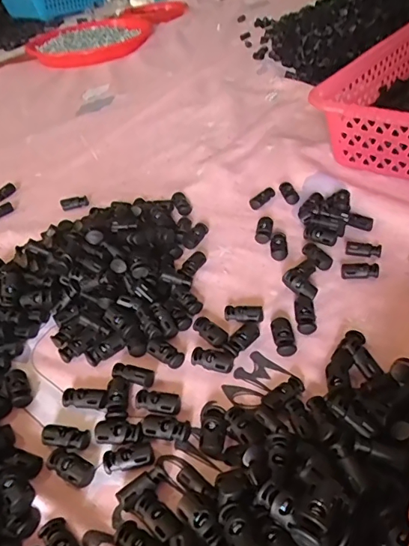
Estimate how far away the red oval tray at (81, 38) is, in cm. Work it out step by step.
Opposite edges: (26, 52), (153, 28)
True size ≈ 26.4 cm
Size in the image = √((153 − 26)² + (52 − 28)²) = 129 px
Focal length ≈ 460 px
Distance from the camera = focal length × true size / size in the image = 460 × 26.4 / 129 = 94.1 cm
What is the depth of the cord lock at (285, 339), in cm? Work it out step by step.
Opposite edges: (278, 317), (289, 356)
True size ≈ 2.8 cm
Size in the image = √((289 − 278)² + (356 − 317)²) = 41 px
Distance from the camera = focal length × true size / size in the image = 460 × 2.8 / 41 = 31.4 cm
